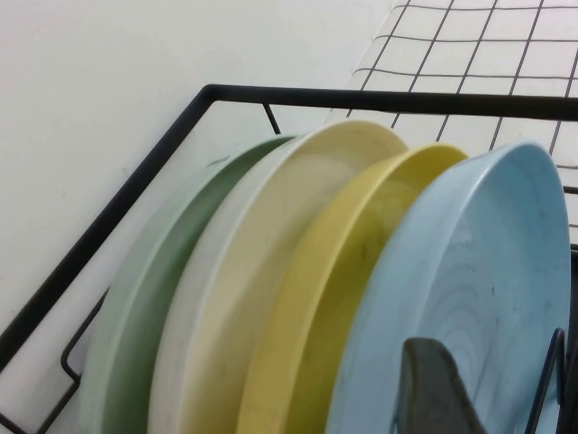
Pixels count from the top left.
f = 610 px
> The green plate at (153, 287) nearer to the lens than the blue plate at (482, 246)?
yes
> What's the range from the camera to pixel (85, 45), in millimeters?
about 281mm
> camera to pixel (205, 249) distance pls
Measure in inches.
about 6.4in
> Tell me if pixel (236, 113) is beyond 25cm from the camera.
yes
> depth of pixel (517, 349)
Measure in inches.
about 9.9in
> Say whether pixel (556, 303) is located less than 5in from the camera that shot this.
no
